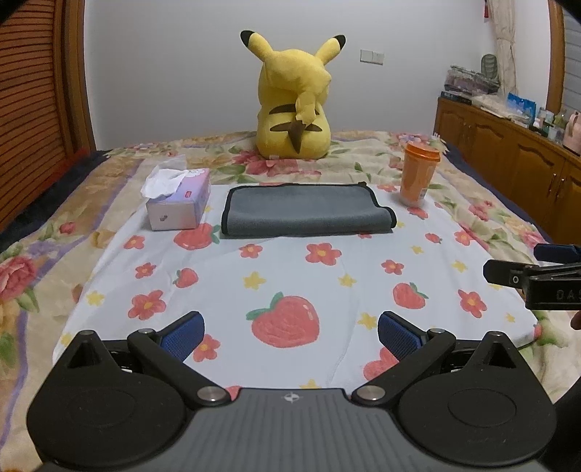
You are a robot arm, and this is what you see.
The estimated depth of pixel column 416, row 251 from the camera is 42 centimetres.
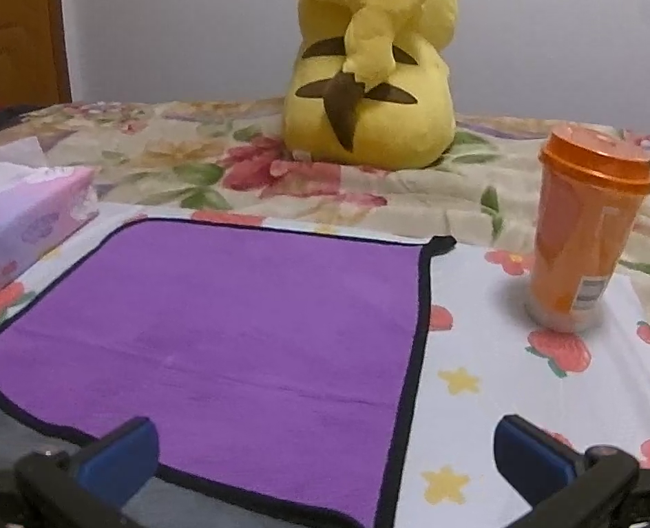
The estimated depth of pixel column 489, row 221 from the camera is 53 centimetres.
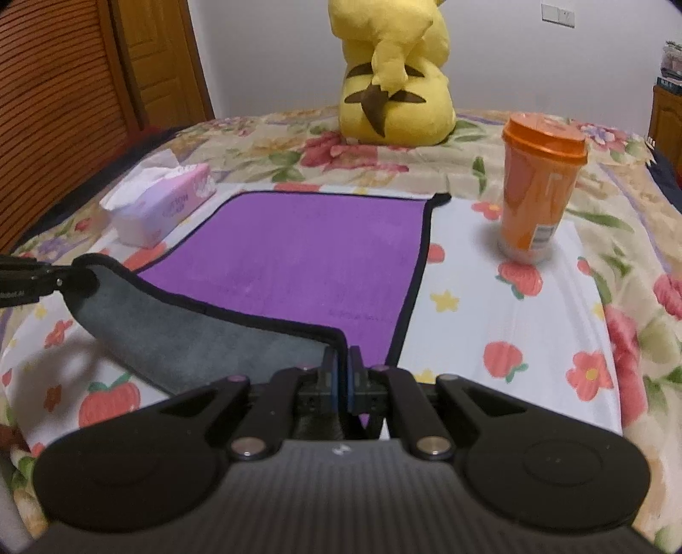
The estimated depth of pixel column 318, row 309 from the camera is 26 centimetres.
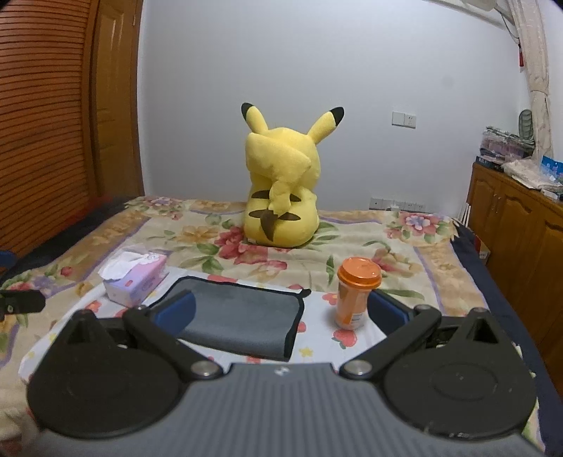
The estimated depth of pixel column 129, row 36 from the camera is 130 centimetres.
